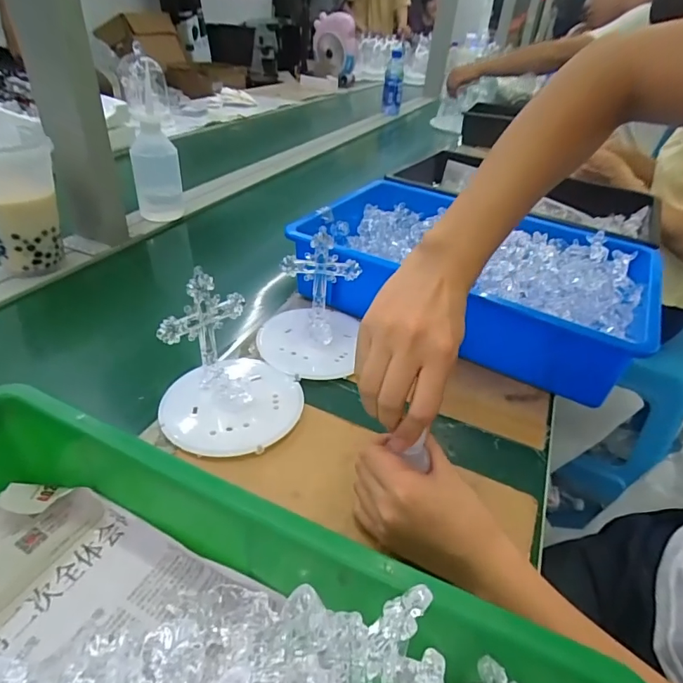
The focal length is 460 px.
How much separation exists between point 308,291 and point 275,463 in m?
0.271

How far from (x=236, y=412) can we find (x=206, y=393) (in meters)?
0.040

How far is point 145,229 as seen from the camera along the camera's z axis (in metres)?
0.758

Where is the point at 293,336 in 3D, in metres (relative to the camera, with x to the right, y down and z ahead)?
(-0.054, -0.005, 0.515)

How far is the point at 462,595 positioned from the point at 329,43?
2.546 metres

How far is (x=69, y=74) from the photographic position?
562 millimetres

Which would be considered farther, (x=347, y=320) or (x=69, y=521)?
(x=347, y=320)

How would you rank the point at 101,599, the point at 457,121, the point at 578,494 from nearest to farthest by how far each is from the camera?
the point at 101,599
the point at 578,494
the point at 457,121

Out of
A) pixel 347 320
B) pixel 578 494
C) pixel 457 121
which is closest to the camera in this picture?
pixel 347 320

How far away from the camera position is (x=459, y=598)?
0.226m

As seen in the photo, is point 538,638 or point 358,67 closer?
point 538,638

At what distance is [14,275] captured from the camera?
607 millimetres

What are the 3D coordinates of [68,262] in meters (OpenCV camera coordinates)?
(-0.392, -0.114, 0.664)

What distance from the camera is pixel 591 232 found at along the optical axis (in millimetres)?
623

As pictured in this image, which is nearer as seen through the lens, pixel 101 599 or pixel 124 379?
pixel 101 599

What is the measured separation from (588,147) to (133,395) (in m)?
0.799

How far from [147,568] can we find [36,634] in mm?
65

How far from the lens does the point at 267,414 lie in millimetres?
425

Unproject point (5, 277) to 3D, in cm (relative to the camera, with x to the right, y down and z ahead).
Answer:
(-43.7, -8.4, 60.2)

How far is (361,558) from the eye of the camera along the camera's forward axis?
9.26 inches

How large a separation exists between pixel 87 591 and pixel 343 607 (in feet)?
0.567

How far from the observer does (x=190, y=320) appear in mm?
396

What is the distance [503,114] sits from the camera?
1.399 metres
